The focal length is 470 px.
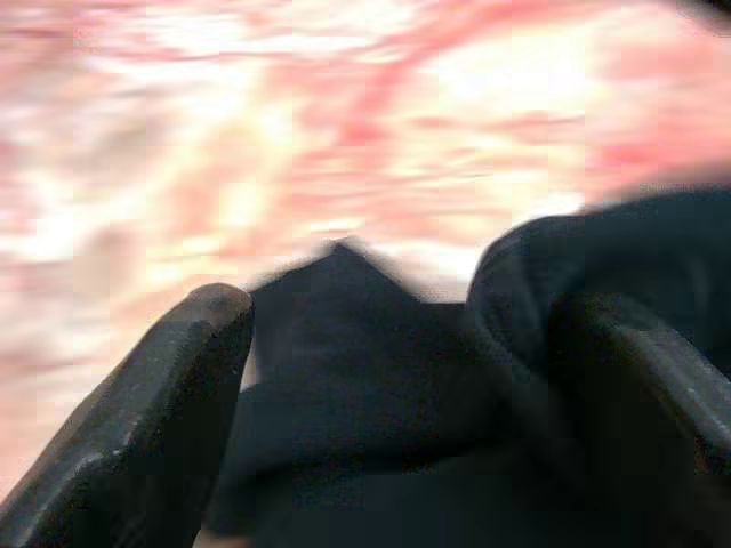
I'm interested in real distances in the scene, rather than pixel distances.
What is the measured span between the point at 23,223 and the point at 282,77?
0.225m

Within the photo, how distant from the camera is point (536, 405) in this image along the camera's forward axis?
0.279ft

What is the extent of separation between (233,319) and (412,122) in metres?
0.281

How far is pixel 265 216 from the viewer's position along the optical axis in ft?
0.965

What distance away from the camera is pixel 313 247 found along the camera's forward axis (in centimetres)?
26.9

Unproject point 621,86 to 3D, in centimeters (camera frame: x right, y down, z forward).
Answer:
(17.8, -13.1, 33.0)

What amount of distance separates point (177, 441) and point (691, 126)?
34.6cm

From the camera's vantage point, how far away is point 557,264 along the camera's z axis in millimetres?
86

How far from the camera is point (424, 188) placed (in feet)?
0.955

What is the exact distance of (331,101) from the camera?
366 millimetres

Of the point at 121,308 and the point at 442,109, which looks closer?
the point at 121,308

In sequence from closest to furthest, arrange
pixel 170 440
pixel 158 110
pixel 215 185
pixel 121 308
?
pixel 170 440 → pixel 121 308 → pixel 215 185 → pixel 158 110

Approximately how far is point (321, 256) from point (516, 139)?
15.4 cm

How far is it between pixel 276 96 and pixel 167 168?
107 millimetres

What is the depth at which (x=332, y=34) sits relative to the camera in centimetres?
43.4

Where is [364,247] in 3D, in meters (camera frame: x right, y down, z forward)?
(-0.003, -0.013, 0.264)

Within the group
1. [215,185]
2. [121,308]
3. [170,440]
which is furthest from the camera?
[215,185]

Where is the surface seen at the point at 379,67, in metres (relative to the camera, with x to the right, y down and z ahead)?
(0.008, -0.168, 0.387)

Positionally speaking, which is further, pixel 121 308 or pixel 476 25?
pixel 476 25

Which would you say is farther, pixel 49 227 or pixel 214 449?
pixel 49 227

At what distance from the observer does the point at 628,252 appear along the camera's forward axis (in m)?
0.088

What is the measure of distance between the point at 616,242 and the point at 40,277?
319mm

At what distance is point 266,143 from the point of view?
1.125ft
